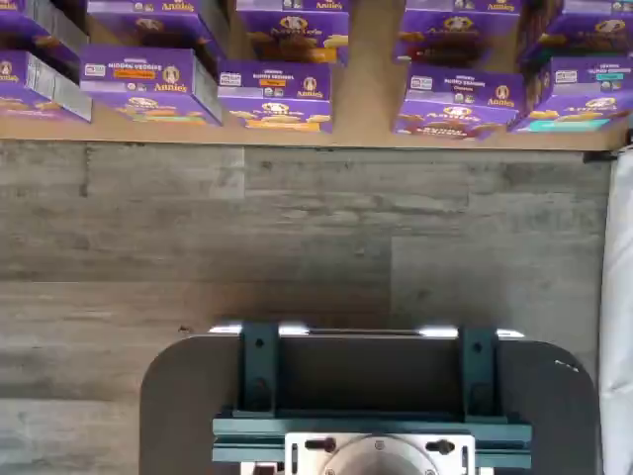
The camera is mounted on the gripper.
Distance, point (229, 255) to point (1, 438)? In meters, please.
0.496 meters.
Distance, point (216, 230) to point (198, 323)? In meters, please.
0.159 meters.
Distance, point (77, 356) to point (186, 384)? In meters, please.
0.435 meters.
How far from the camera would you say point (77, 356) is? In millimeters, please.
1006 millimeters.
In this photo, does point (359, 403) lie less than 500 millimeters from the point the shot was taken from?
No.
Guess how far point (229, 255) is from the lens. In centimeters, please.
99.9 centimeters.
